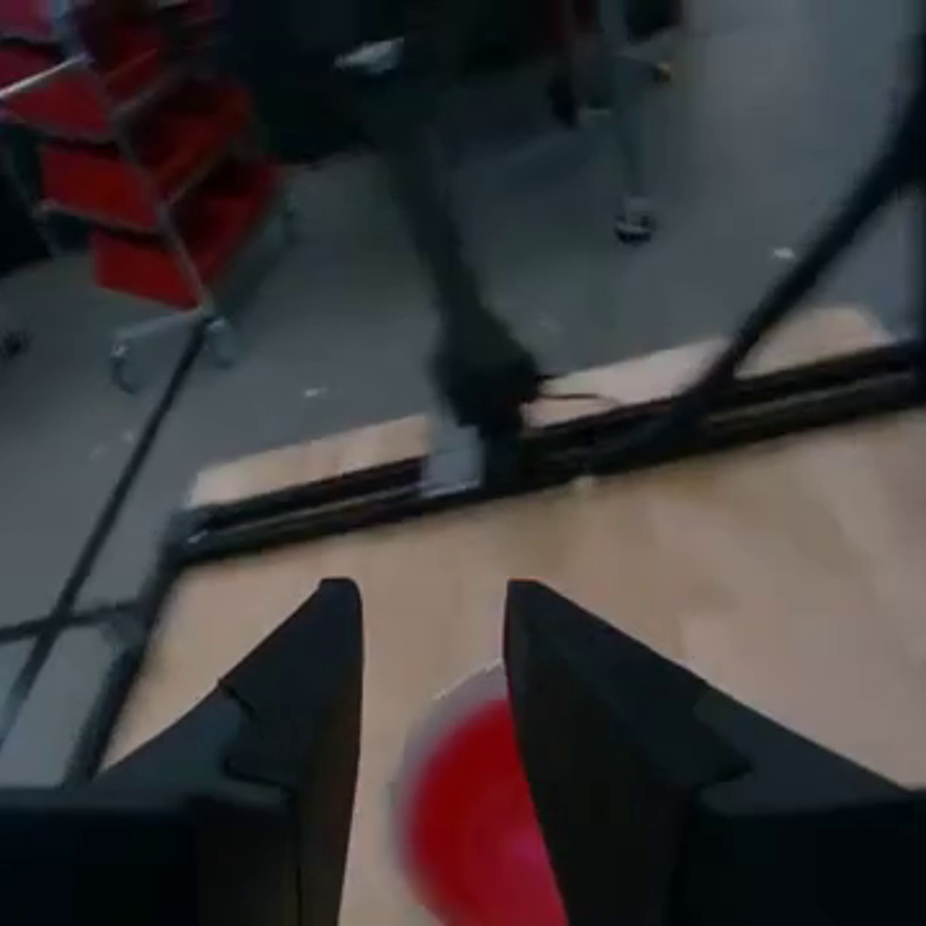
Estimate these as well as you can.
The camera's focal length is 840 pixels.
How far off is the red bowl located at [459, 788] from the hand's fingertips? 13.6 in.
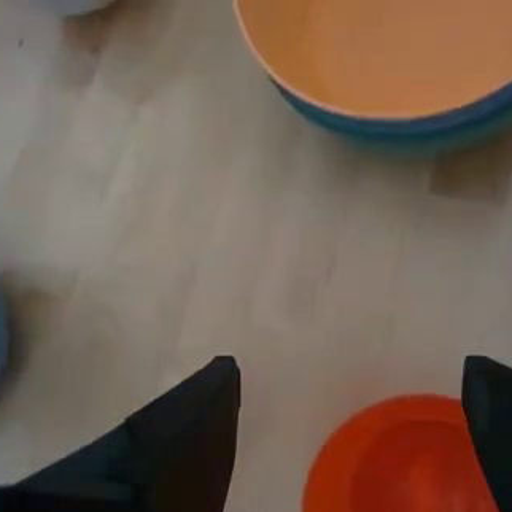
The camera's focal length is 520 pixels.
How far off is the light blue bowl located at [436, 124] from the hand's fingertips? 6.1 in.
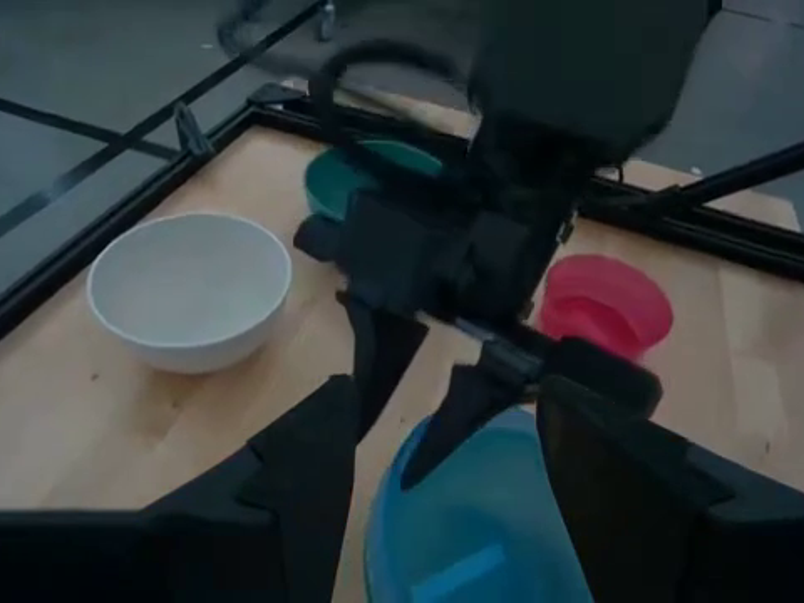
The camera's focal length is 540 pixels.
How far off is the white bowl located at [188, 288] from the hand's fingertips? 16.5 in.
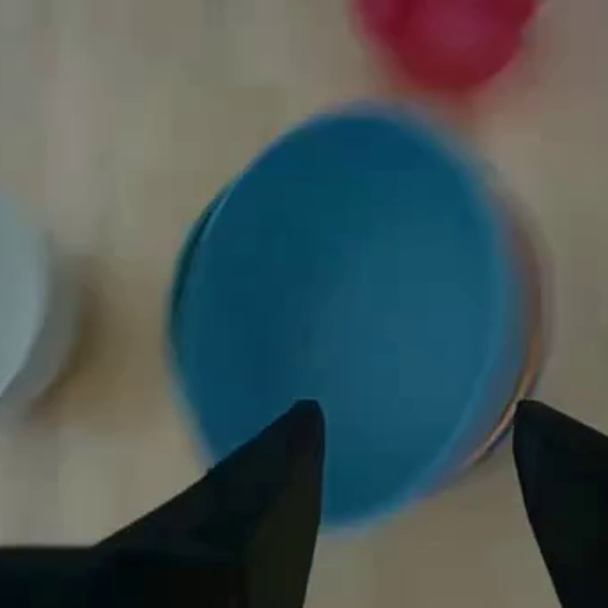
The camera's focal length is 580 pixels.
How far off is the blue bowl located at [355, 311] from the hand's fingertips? 5.4 in.
